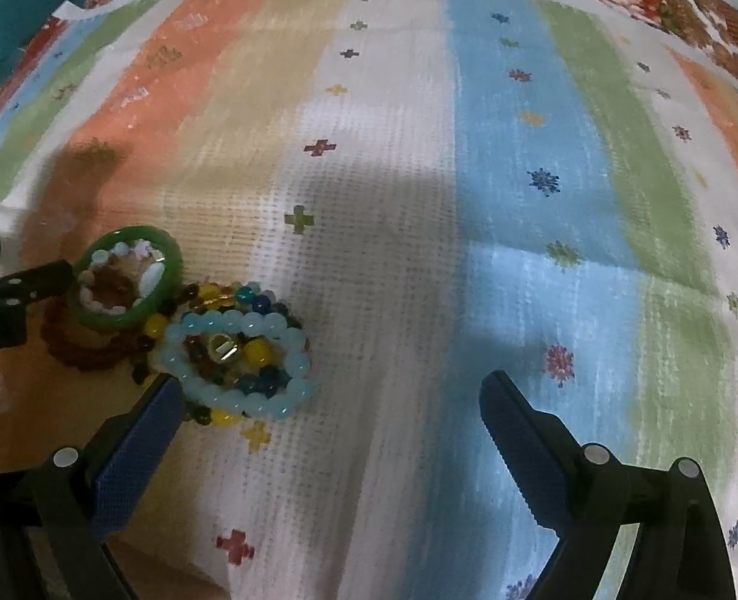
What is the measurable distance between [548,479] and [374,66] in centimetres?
28.3

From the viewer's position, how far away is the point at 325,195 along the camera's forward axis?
0.654 feet

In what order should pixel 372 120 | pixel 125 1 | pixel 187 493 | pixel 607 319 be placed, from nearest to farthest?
1. pixel 187 493
2. pixel 607 319
3. pixel 372 120
4. pixel 125 1

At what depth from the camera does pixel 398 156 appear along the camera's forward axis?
0.211 metres

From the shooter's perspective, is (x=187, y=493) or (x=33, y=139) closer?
(x=187, y=493)

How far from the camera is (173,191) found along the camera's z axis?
205 millimetres

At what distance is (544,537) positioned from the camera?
13.7 cm

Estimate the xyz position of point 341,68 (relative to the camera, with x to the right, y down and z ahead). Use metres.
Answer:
(-0.018, -0.176, 0.246)

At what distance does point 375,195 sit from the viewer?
19.9 centimetres

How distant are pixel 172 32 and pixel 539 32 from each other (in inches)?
15.32

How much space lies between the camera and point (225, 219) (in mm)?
197

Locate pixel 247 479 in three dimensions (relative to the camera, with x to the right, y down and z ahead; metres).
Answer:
(-0.054, 0.083, 0.151)

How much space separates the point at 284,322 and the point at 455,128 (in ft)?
0.538

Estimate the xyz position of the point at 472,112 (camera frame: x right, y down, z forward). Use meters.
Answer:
(0.074, -0.127, 0.228)

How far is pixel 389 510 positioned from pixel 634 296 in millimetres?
175

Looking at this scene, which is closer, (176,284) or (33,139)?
(176,284)

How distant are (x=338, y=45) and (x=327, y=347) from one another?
248 millimetres

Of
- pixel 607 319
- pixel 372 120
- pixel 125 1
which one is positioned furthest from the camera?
pixel 125 1

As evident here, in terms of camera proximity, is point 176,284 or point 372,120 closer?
point 176,284

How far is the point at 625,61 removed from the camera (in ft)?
0.907

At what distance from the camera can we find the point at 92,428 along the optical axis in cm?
15.4

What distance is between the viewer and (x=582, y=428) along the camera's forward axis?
0.156m

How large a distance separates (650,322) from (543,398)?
0.289ft
